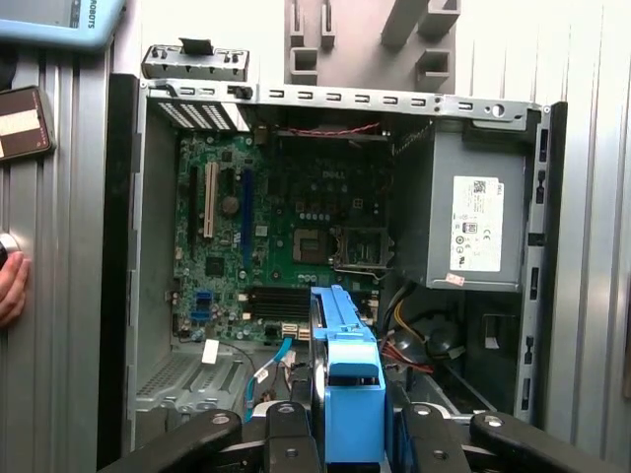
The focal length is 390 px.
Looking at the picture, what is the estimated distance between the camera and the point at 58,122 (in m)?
0.463

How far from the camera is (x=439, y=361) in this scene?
464 millimetres

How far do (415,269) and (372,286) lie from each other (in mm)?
113

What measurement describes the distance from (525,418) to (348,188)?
0.284 meters

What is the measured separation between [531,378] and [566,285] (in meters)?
0.228

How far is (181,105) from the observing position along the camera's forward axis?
360mm

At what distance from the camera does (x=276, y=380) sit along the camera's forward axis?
46.9cm

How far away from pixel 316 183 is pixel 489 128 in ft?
0.664

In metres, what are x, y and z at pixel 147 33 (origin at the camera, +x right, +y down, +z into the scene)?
(-0.202, -0.251, 0.465)

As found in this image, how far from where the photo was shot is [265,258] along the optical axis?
458 mm

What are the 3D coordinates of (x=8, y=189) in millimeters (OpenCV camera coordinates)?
(-374, -63, 469)

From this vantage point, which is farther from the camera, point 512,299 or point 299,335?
point 299,335

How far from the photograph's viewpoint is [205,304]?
0.453 meters

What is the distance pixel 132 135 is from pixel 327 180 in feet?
0.729

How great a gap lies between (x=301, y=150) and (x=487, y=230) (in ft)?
0.753

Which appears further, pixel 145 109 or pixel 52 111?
pixel 52 111

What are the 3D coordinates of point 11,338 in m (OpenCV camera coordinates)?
(-0.370, 0.118, 0.469)

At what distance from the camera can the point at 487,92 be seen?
47.8 cm

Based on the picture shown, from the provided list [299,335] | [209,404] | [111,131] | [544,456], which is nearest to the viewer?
[544,456]

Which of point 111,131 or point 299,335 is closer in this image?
point 111,131

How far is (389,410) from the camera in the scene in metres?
0.126

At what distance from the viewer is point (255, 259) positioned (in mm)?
455

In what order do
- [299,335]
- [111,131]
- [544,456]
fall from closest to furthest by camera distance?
[544,456]
[111,131]
[299,335]
